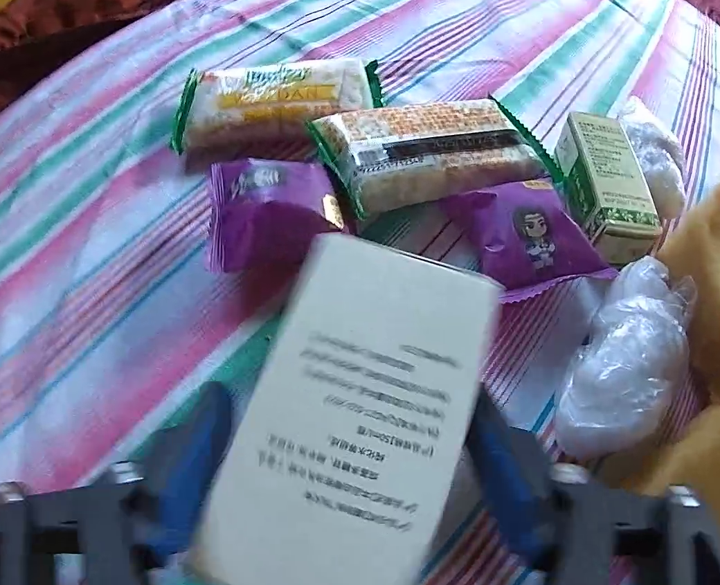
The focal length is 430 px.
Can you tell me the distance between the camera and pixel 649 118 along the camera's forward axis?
172mm

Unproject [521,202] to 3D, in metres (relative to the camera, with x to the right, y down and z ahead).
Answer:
(0.062, -0.034, 0.152)

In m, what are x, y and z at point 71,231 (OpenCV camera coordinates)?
(-0.143, -0.029, 0.175)

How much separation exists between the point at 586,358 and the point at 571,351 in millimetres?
35

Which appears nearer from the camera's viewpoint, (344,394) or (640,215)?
(344,394)

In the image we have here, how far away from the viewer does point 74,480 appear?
0.409 feet

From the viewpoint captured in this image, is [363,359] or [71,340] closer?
[363,359]

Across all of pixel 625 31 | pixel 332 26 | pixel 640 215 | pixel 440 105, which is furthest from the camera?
pixel 625 31

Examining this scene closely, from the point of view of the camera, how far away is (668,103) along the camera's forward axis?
237 millimetres

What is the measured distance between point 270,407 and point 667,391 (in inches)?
4.82

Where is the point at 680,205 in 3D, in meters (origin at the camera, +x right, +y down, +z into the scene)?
(0.160, -0.041, 0.164)

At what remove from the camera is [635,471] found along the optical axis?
0.396 ft

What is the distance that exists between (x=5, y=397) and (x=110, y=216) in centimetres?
10.2

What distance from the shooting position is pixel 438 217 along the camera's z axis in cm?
18.4

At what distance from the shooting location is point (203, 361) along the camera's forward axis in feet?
0.497

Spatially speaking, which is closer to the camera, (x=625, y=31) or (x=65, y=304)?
(x=65, y=304)

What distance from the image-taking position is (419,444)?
0.089 meters

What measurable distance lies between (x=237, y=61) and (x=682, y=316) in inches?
10.75

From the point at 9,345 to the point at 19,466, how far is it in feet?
0.187

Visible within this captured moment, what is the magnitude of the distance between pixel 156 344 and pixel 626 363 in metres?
0.167

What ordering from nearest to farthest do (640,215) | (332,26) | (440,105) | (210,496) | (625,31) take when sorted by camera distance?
1. (210,496)
2. (640,215)
3. (440,105)
4. (332,26)
5. (625,31)

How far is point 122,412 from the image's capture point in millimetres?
139

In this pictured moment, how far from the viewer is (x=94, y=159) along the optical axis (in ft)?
0.646
